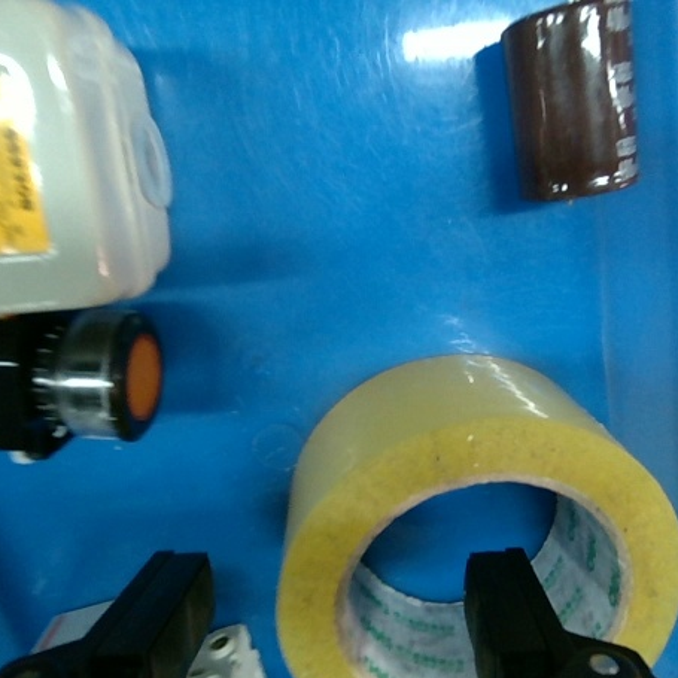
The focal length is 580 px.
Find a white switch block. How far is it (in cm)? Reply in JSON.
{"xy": [215, 674], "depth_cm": 18.4}
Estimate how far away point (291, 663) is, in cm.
15.3
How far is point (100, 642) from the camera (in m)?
0.11
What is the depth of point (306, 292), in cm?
16.9
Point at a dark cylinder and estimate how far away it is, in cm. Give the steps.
Position in the image: (571, 97)
Edge pixels: (511, 106), (634, 93)
Span in pixels = √((634 - 511)² + (106 - 93)²) = 124 px
Physical span ≈ 2.8 cm
Depth = focal length · physical span / span in pixels = 580 · 2.8 / 124 = 13.1 cm
